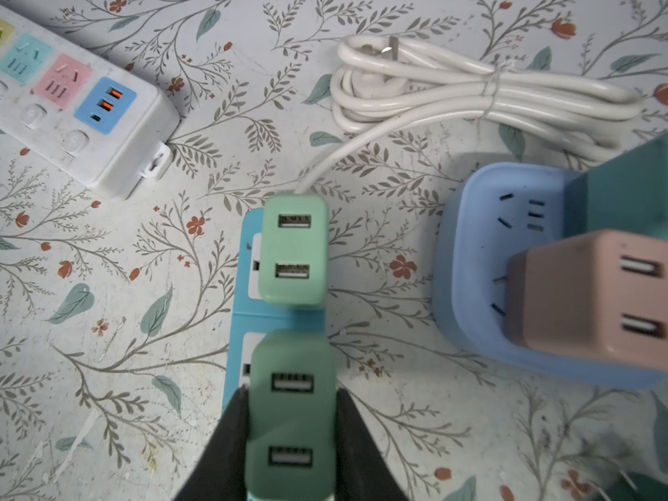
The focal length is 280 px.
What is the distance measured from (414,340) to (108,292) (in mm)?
197

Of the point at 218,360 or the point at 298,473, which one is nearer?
the point at 298,473

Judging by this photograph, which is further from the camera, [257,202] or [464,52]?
[464,52]

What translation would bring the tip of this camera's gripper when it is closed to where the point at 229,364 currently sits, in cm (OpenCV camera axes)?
(-3.8, 0.5, 4.2)

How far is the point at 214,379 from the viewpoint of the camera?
6.38 inches

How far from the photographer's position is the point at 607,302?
0.341 ft

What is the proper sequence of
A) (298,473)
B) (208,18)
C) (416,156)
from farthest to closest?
(208,18)
(416,156)
(298,473)

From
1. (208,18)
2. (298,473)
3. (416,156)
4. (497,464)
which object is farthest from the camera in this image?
(208,18)

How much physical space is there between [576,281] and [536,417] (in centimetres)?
9.3

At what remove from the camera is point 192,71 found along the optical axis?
20.7cm

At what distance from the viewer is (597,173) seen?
14.5cm

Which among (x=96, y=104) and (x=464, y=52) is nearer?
(x=96, y=104)

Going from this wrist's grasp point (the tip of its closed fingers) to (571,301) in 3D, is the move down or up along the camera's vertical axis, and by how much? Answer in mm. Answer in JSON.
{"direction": "up", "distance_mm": 32}

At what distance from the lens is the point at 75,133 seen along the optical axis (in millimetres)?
157

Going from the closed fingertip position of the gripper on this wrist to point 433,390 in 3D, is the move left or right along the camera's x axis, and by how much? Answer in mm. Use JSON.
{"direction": "right", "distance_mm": 69}

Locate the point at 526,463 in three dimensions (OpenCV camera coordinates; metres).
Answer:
(0.096, 0.102, 0.163)

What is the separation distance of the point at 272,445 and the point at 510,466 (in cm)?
14.5

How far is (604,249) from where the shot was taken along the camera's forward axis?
108mm

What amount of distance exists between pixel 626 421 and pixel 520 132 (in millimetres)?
160

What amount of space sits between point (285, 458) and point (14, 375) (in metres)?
0.21

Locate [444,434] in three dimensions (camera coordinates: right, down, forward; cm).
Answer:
(5.7, 9.2, 16.4)

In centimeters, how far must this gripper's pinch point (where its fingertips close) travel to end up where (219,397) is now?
9.1

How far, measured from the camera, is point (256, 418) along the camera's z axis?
7.9 centimetres

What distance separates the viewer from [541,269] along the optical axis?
129mm

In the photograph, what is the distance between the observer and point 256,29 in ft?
0.71

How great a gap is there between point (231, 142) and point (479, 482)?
24.0 centimetres

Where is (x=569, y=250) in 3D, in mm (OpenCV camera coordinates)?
(85, 0, 119)
